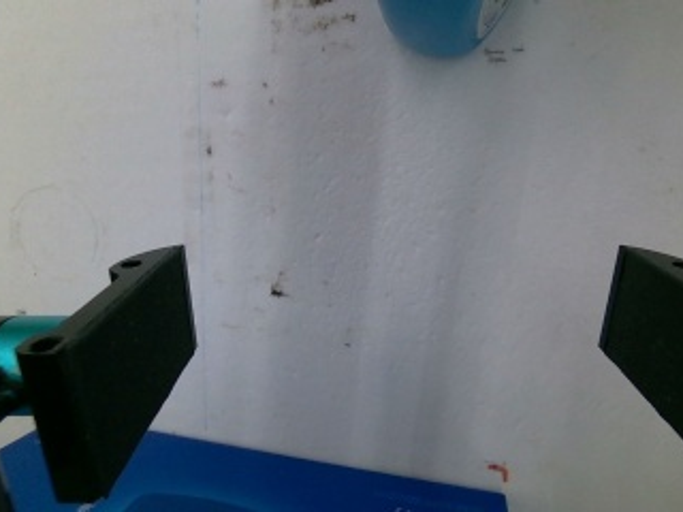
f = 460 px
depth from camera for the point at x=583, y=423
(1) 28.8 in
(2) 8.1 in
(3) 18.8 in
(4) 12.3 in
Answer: 2
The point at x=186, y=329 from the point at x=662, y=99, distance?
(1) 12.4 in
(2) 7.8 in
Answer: 2
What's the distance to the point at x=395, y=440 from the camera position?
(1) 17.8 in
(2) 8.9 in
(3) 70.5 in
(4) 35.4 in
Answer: 2
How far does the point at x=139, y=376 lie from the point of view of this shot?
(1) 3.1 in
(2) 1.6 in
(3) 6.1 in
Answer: 1
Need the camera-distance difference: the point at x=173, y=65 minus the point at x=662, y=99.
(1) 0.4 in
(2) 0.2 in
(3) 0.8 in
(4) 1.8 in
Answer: 4
